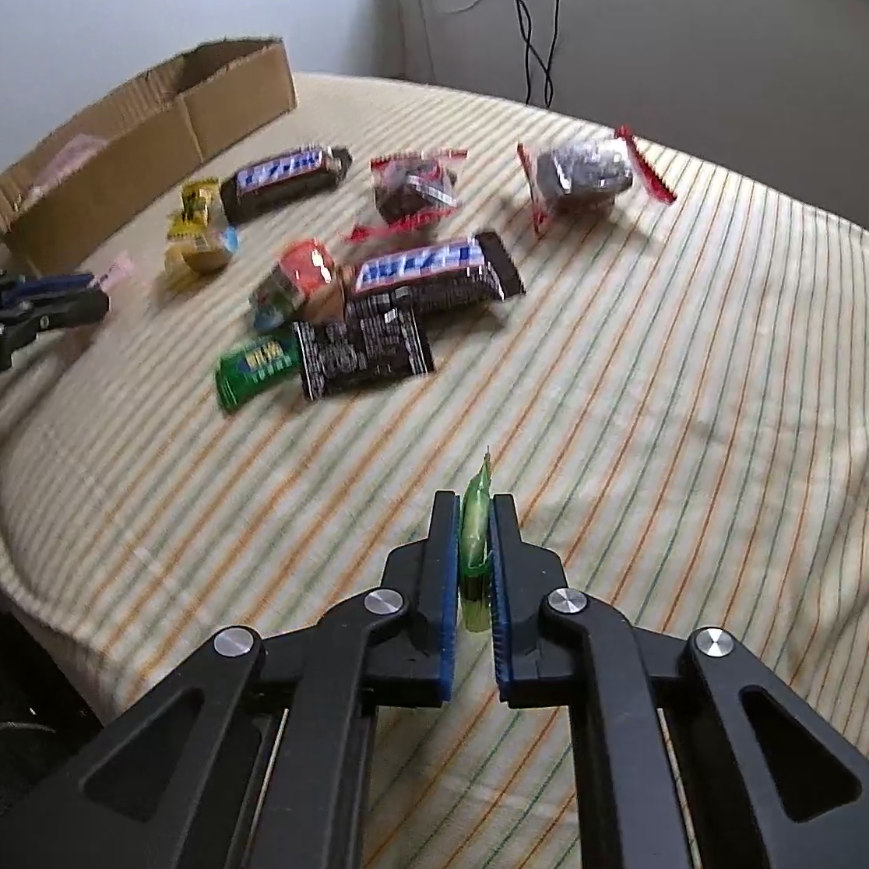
> Roughly how long would you say the chocolate bar at (465, 272) is?
70 mm
> Which is the more faraway one, the cardboard box at (192, 107) or the chocolate bar at (465, 272)?
the cardboard box
> I'd like the distance from the camera to the green packet at (266, 360).
181 mm
